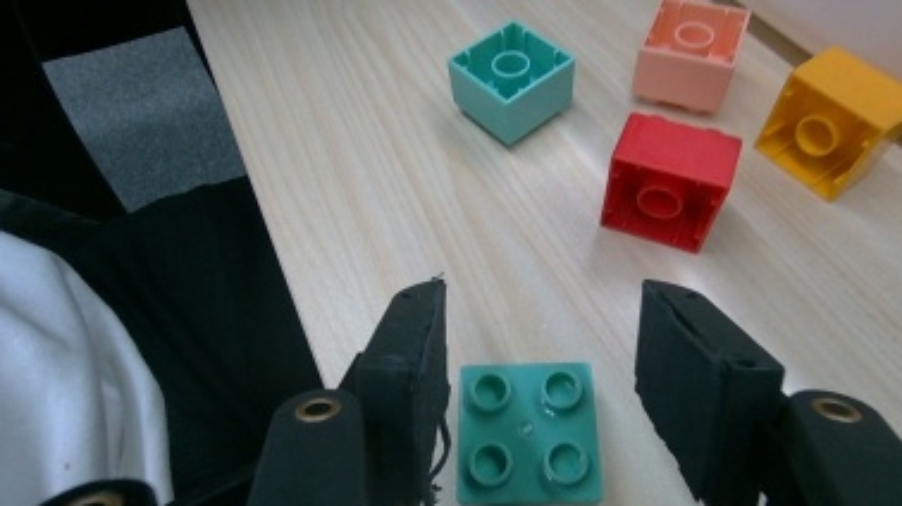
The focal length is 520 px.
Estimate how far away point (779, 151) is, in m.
0.173
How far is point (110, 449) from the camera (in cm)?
17.0
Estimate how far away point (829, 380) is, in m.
0.137
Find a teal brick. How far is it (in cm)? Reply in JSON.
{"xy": [511, 72], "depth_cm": 18.4}
